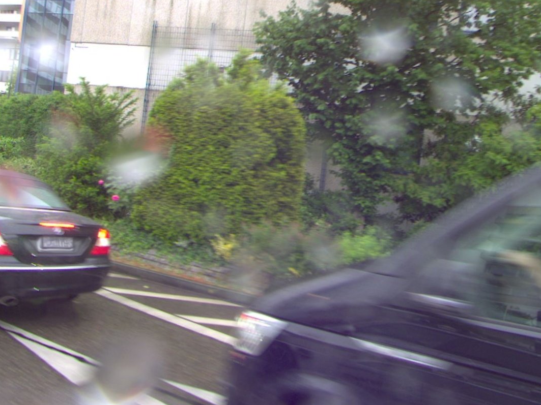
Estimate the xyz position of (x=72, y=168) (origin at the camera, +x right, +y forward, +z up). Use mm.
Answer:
(-4211, 10551, 692)

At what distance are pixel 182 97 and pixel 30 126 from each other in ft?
44.2

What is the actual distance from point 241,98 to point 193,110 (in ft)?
3.22

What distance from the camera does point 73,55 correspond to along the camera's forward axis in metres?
20.5

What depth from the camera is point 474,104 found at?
1351 cm

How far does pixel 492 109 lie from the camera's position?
567 inches

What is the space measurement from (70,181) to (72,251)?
6.28 meters

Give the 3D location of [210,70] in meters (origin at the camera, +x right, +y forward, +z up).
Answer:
(-1.04, 8.67, 2.21)

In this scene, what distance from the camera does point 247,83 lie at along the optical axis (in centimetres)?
851

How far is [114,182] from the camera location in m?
9.63

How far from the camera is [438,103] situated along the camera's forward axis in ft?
44.0

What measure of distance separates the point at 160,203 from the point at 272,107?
2.53m

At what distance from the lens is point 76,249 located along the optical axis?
5.00 m

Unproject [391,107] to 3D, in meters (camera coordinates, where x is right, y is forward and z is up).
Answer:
(3.09, 12.98, 2.36)

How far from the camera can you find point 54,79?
32874 mm

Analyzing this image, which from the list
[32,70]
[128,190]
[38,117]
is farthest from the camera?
[32,70]

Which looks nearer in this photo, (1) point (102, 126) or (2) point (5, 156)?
(1) point (102, 126)

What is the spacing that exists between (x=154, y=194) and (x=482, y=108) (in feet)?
33.9

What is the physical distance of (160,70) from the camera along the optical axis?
19556 mm

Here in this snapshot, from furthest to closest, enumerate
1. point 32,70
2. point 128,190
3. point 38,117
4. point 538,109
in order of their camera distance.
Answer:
point 32,70
point 38,117
point 538,109
point 128,190

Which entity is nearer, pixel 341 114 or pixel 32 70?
pixel 341 114

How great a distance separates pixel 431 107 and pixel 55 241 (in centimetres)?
1074

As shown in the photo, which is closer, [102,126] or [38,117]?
[102,126]
